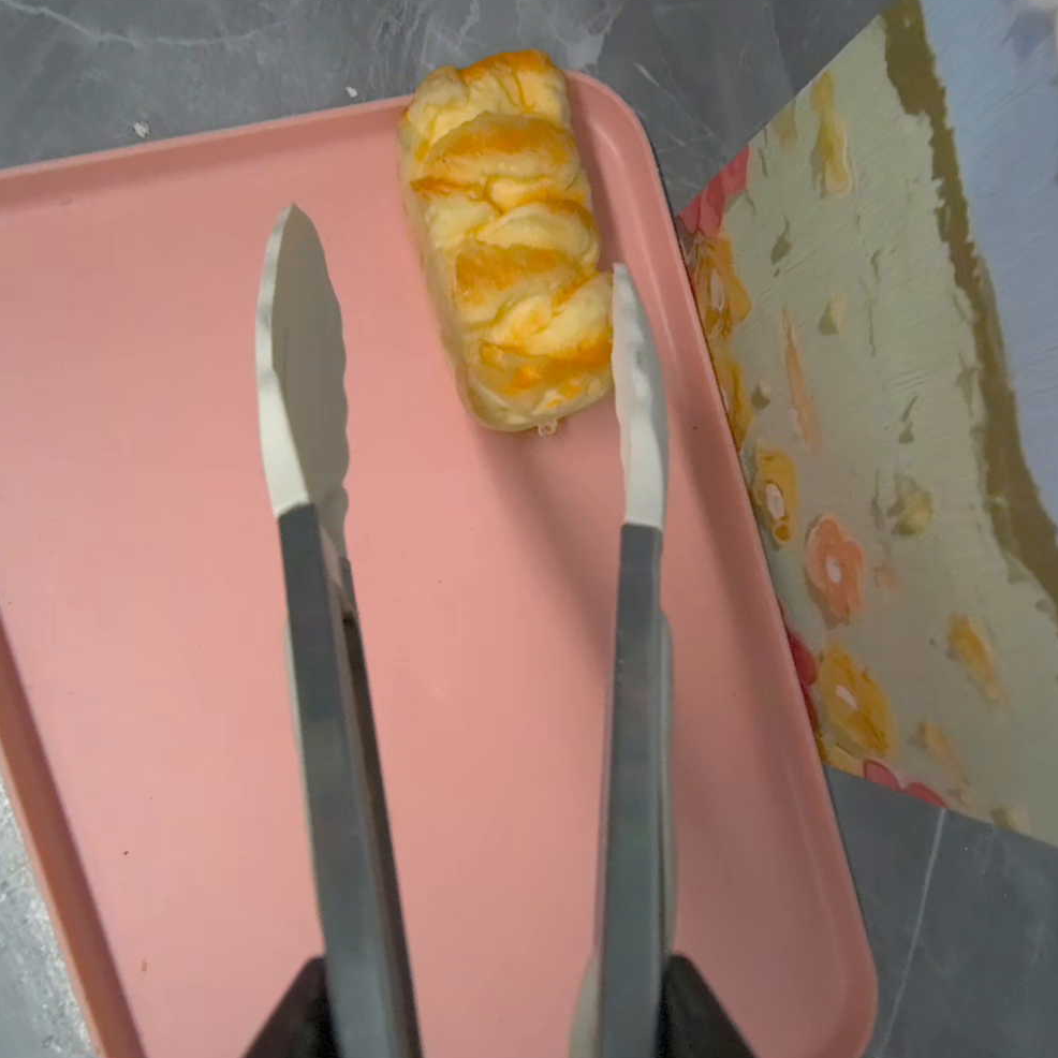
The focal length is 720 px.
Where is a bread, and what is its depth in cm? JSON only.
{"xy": [512, 244], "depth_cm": 22.6}
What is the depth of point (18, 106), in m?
0.237
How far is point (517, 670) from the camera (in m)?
0.271
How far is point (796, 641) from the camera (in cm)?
28.2
